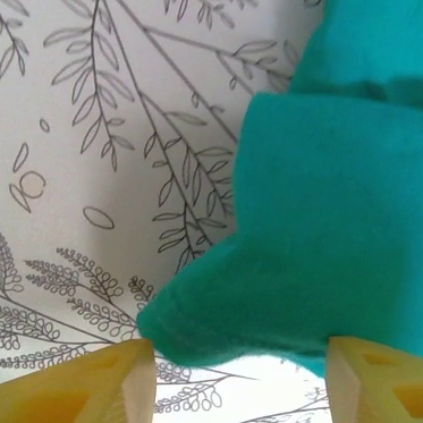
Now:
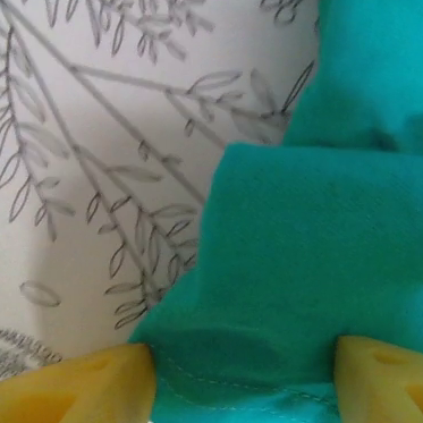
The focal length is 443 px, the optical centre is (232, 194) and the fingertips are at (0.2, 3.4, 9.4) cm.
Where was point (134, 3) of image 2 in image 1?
out of view
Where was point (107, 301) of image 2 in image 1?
[154, 227]
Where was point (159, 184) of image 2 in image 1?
[205, 128]
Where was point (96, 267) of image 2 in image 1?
[148, 196]
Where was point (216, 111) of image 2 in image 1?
[254, 71]
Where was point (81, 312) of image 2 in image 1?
[131, 235]
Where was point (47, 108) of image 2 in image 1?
[121, 59]
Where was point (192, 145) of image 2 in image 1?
[234, 98]
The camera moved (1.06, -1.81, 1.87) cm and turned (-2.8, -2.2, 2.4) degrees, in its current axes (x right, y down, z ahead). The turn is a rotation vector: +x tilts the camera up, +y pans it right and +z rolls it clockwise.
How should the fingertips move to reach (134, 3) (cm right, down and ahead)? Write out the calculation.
Same point in image 1: out of view, so can't triangulate
Estimated depth ~ 7.4 cm
Right of the camera = (x - centre x) * depth / focal length = (134 - 232) * 7.4 / 443 = -1.6 cm
Down from the camera = (y - centre y) * depth / focal length = (3 - 194) * 7.4 / 443 = -3.2 cm
Offset = (right, down, depth) - fingertips = (-1.6, -3.2, 7.4) - (0.2, 3.4, 9.4) = (-1.8, -6.6, -2.0) cm
Would closing now pinch that exact spot? no
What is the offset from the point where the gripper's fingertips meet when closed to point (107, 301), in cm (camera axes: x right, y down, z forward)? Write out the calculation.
Same point in image 1: (154, 227)
Lens distortion: small
Without the rotation = (154, 227) rotated by (2.8, 2.2, -2.4) degrees = (173, 208)
Parallax in y = 208 - 301 = -93 px
Pixels from centre = 208 - 194 = 14 px
Depth = (focal length * move down - pixels from centre * move ahead) / parallax = (443 * (-1.81) - 14 * 1.87) / (-93) = (-801.83 - 26.18) / (-93) = -828.01 / (-93) = 8.9 cm
Right of the camera = (x - centre x) * depth / focal length = (107 - 232) * 8.9 / 443 = -2.5 cm
Down from the camera = (y - centre y) * depth / focal length = (301 - 194) * 8.9 / 443 = 2.1 cm
Offset = (right, down, depth) - fingertips = (-2.5, 2.1, 8.9) - (0.2, 3.4, 9.4) = (-2.7, -1.3, -0.5) cm
Would closing now pinch that exact spot? maybe
